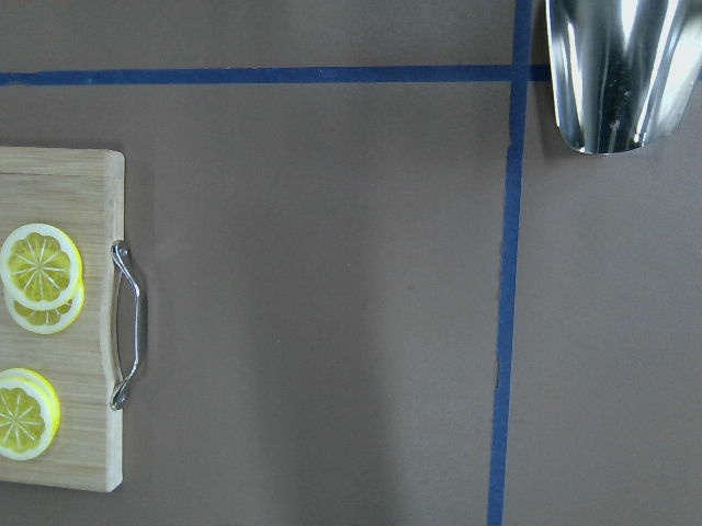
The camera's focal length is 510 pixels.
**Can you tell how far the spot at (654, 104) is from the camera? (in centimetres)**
29.8 cm or so.

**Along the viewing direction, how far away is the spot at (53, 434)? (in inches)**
Depth: 13.9 in.

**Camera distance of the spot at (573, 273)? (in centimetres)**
The spot at (573, 273) sits about 32.8 cm away.

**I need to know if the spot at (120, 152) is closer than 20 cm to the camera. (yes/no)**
no

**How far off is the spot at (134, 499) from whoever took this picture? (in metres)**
The spot at (134, 499) sits about 0.377 m away.

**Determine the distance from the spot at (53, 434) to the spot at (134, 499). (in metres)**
It comes to 0.077 m.

